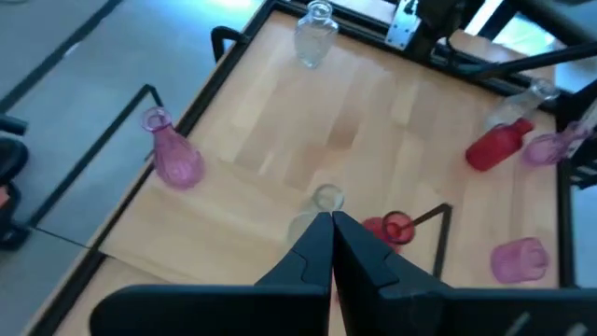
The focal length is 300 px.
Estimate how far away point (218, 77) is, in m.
0.608
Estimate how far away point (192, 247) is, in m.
0.433
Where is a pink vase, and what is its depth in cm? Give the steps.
Location: (179, 163)
Edges: (154, 160), (184, 137)
Span in pixels = sqrt((184 - 154)**2 + (160 - 137)**2) = 38 px
Physical span ~ 5.3 cm
Distance from the camera = focal length * physical span / span in pixels = 300 * 5.3 / 38 = 41.8 cm
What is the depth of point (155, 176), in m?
0.469
